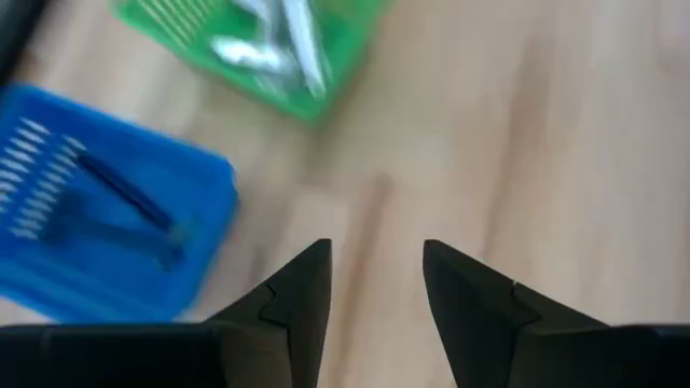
Distance of the green basket seen at (180, 22) from the gripper fingertips?
About 9.8 inches.
